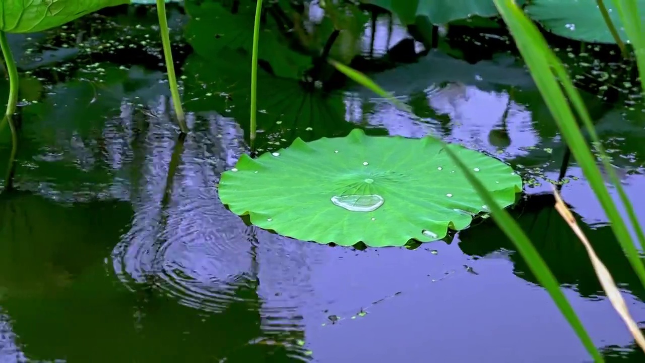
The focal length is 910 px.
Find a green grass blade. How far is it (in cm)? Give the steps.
Location: (502, 223)
Edge pixels: (336, 62), (602, 360)
Size in the image = sqrt((602 - 336)^2 + (360 - 62)^2) = 399 px
Actual size: about 38.0 cm
Distance = focal length * actual size / size in the image = 910 * 38.0 / 399 = 86.7 cm
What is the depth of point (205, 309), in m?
1.286
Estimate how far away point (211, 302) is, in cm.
129.8
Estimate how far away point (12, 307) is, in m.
1.277
